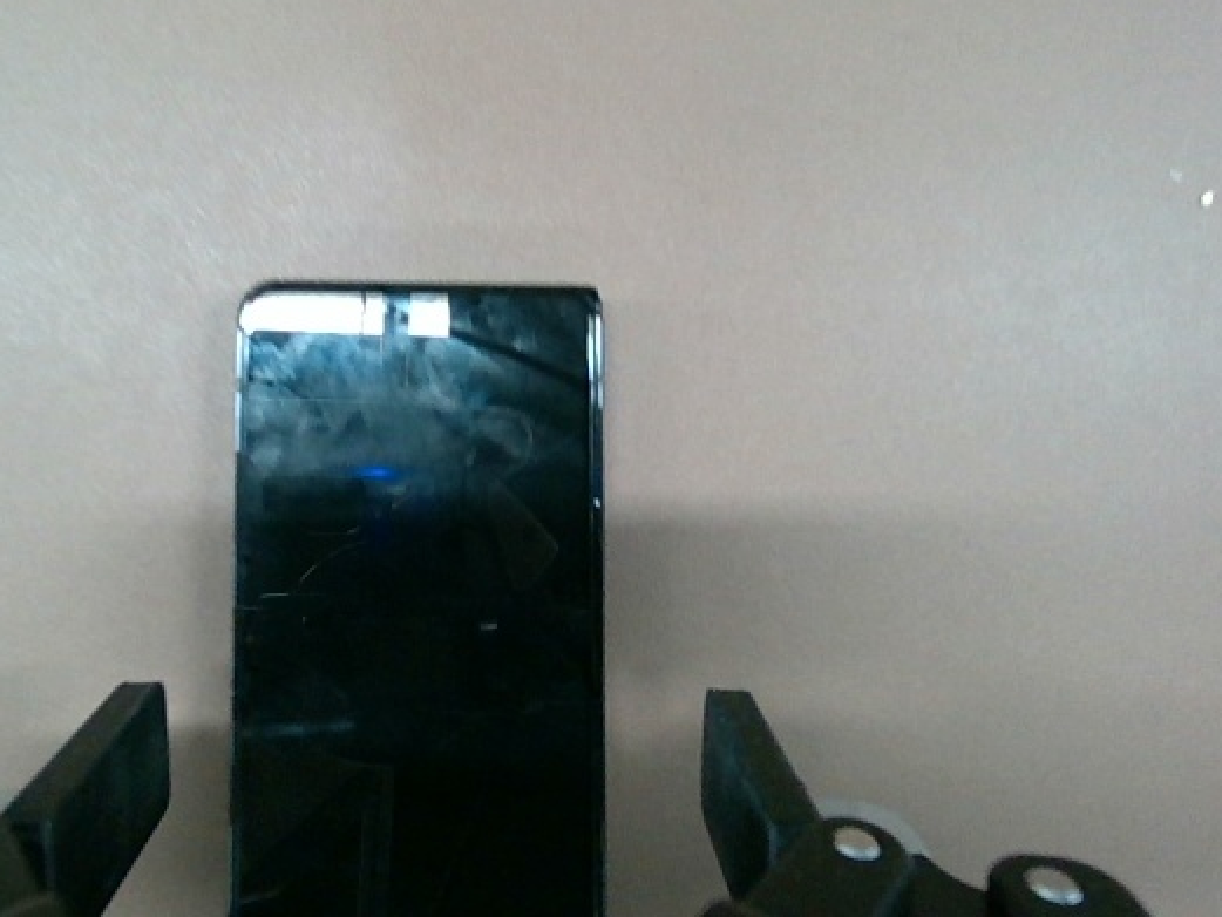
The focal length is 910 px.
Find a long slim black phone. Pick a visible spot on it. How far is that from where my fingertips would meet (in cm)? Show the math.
Where the fingertips would meet: pixel (438, 708), depth ~ 16.4 cm
Long slim black phone: pixel (418, 606), depth ~ 16.4 cm
Ahead = object depth - fingertip depth = 16.4 - 16.4 = 0.0 cm
Right of the fingertips ~ -0.4 cm
Down from the fingertips ~ -1.9 cm
Distance = sqrt(ahead**2 + right**2 + down**2) = sqrt(0.0**2 + (-0.4)**2 + (-1.9)**2) = 1.9 cm
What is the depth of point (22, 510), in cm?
17.9
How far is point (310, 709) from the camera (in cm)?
16.2
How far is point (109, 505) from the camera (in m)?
0.18
